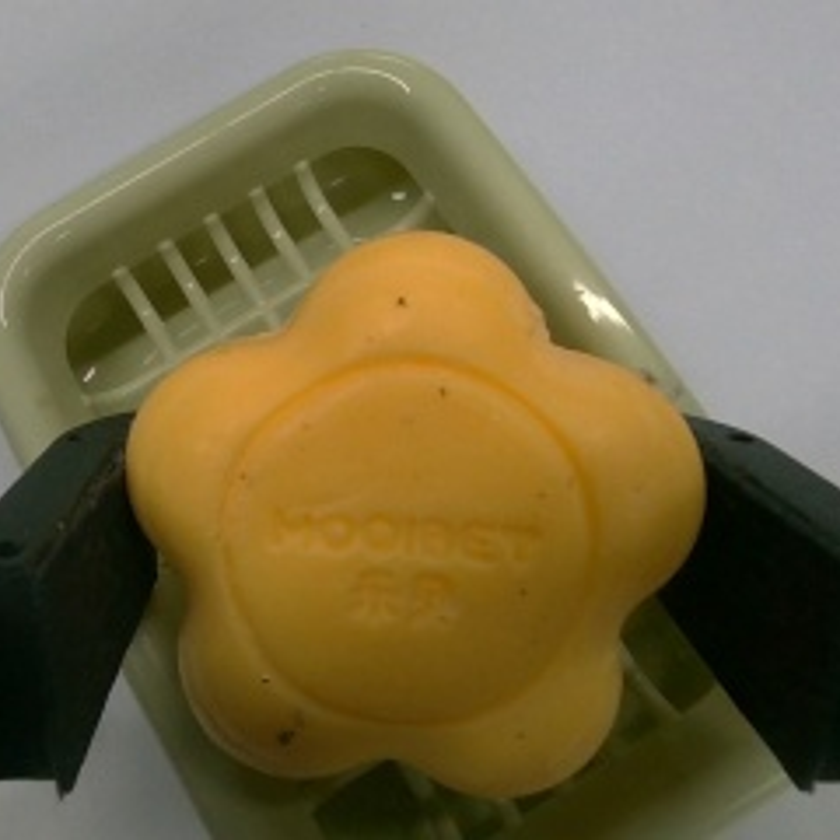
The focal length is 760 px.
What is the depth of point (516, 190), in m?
0.11
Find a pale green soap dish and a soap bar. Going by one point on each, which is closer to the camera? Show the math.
Pale green soap dish: pixel (103, 264), depth: about 12.3 cm
Soap bar: pixel (414, 526), depth: about 6.7 cm
Comparison: 6.7 < 12.3
Closer: soap bar
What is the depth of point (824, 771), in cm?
7.1
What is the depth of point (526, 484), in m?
0.07
